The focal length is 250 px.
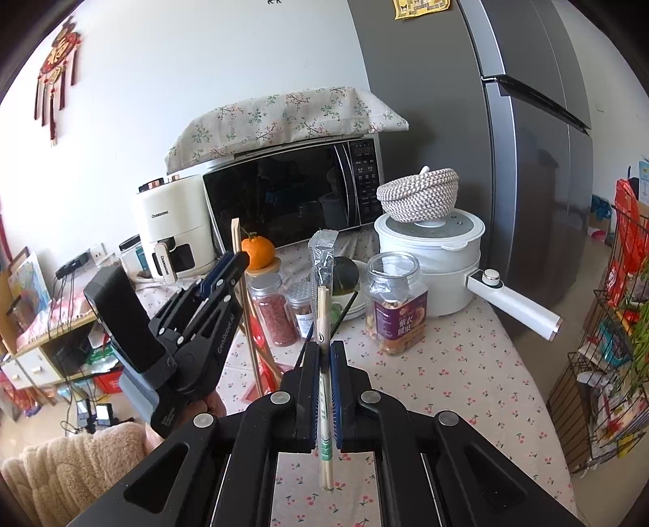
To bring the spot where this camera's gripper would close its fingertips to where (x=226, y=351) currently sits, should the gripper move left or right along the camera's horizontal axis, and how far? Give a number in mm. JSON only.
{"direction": "left", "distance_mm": 73}

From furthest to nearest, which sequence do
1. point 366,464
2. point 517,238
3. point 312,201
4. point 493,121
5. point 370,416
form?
point 312,201
point 517,238
point 493,121
point 366,464
point 370,416

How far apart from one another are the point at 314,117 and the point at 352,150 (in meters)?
0.132

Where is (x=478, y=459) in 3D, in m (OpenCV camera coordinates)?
(0.043, 0.049, 0.048)

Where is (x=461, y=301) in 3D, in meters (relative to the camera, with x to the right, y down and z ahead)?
(0.279, 0.033, 0.461)

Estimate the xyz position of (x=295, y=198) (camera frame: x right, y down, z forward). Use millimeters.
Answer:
(-77, -218, 598)

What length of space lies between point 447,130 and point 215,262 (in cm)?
76.5

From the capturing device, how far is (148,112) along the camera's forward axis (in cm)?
57.5

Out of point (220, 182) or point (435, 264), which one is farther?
point (220, 182)

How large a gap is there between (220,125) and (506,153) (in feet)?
2.075

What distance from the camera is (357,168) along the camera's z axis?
59.3cm

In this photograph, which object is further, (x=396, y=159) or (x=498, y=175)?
(x=396, y=159)

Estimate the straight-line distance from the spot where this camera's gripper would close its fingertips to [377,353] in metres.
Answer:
0.344

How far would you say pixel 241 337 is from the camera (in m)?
0.545

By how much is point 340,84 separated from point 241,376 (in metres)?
1.009

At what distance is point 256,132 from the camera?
47.4 centimetres

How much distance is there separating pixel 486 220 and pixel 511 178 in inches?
5.46

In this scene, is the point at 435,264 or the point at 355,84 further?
the point at 355,84

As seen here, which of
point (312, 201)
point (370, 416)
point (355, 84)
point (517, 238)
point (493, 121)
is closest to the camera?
point (370, 416)

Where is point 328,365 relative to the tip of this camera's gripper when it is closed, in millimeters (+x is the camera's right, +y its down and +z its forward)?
(0, 3, -11)

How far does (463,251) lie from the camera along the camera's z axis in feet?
1.297

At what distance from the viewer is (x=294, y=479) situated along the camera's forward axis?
26.5 cm

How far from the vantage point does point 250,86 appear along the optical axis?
65.8 cm

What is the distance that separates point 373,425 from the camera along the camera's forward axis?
70 millimetres

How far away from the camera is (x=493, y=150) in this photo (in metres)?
0.410

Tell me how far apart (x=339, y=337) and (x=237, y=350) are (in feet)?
0.728

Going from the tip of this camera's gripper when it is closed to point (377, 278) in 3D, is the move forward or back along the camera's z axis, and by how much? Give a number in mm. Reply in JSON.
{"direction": "forward", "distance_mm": 252}
